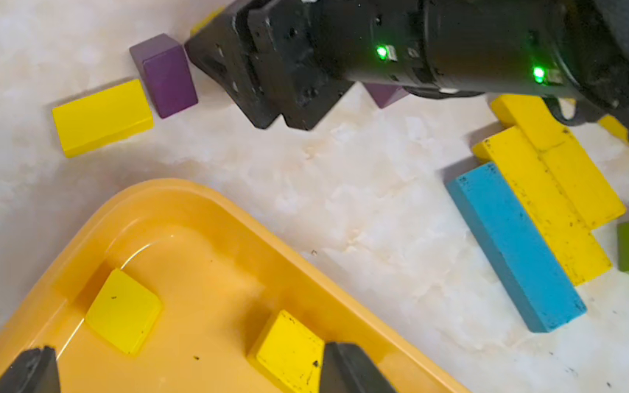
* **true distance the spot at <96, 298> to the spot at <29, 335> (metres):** 0.04
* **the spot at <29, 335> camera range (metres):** 0.23
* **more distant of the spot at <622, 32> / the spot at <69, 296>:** spot at <69, 296>
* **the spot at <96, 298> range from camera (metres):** 0.25
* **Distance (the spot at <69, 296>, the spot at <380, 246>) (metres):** 0.19
